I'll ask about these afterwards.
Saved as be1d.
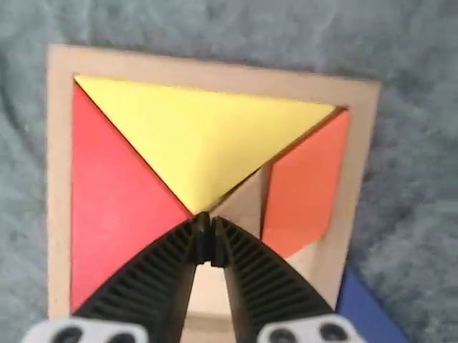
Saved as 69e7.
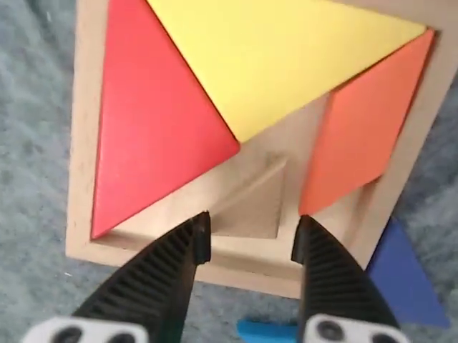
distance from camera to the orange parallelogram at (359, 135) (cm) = 11.5
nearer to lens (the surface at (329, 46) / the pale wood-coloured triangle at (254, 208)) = surface at (329, 46)
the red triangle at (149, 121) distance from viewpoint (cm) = 11.2
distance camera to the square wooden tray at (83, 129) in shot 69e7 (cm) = 11.5
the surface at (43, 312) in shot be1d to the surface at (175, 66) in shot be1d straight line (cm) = 12.8
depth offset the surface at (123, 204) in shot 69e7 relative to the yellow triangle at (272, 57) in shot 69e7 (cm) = 2.0
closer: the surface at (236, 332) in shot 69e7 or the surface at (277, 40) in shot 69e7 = surface at (277, 40) in shot 69e7
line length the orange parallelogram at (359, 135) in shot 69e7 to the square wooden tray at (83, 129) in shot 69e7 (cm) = 9.7
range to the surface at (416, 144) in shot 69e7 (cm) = 11.6
